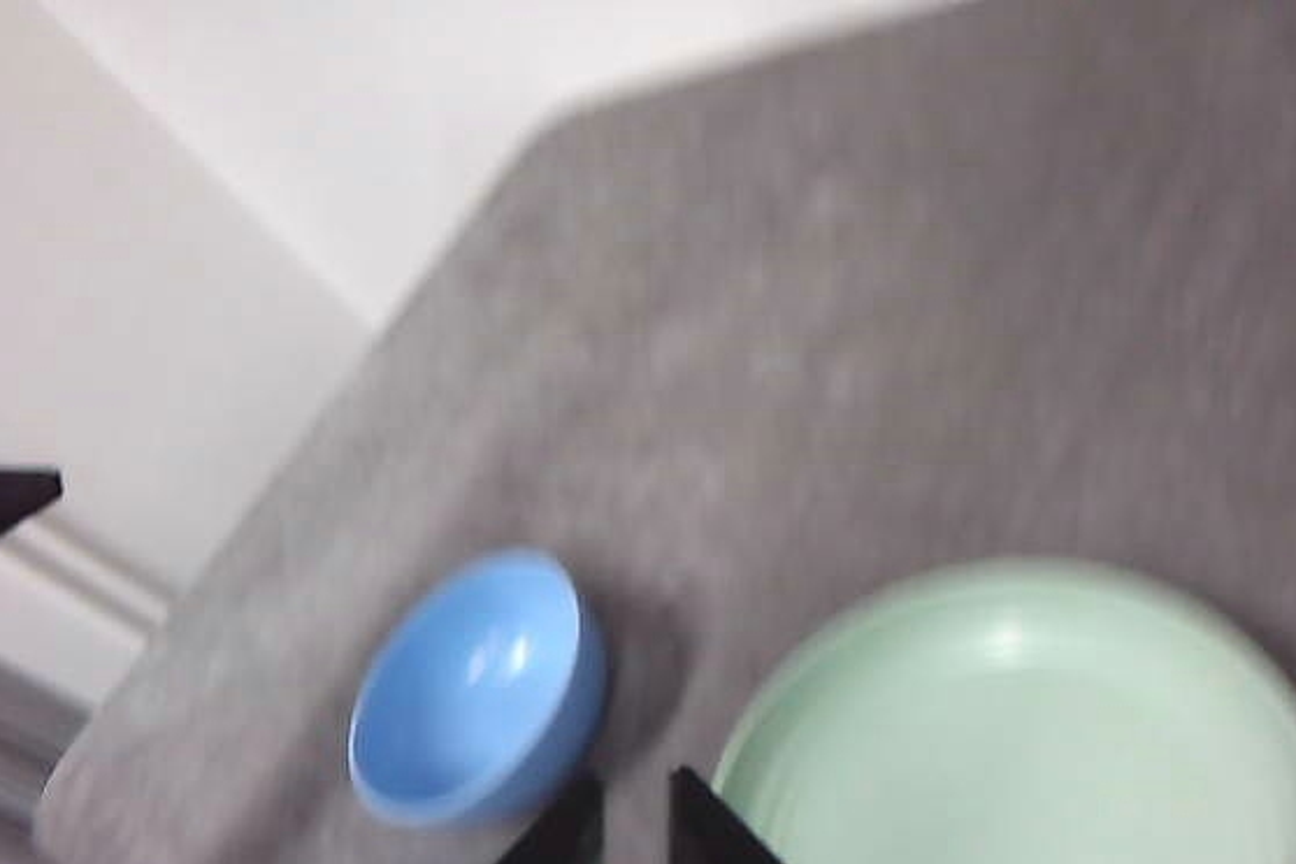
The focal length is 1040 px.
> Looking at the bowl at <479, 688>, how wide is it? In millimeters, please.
132 millimeters
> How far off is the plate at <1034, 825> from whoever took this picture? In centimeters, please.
34.4 centimeters
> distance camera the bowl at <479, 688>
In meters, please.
0.537 meters
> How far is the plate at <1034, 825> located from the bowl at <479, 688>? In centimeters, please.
28.6 centimeters
